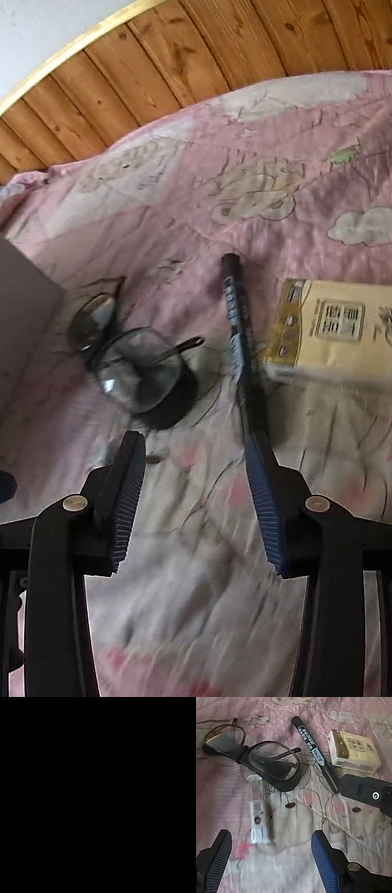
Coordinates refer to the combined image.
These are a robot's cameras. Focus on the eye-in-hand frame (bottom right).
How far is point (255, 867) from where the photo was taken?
164mm

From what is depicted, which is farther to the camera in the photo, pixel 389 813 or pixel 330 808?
pixel 330 808

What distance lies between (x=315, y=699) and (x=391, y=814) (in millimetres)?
284

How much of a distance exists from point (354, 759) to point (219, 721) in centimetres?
21.4

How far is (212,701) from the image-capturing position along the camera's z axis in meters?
0.264

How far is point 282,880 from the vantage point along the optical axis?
163 millimetres

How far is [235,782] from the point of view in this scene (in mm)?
200

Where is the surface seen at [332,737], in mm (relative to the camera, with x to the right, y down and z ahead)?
(56, -80, 231)

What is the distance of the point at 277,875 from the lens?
164 mm

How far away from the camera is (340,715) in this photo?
0.298 m

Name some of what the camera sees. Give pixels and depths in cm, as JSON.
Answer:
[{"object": "black pen", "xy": [313, 749], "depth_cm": 23.1}, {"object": "cream tissue pack", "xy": [353, 752], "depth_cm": 22.4}, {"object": "small white tube", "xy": [260, 819], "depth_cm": 18.0}]

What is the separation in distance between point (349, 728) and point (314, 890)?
0.261 meters

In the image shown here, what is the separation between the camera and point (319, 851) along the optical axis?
10.5 centimetres

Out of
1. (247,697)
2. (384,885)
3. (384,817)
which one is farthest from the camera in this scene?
(247,697)

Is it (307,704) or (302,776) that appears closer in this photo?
(302,776)

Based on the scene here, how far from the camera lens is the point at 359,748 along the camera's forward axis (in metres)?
0.230

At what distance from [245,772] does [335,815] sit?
0.124m

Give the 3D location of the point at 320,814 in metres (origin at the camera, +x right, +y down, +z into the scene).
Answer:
(0.031, 0.022, 0.203)
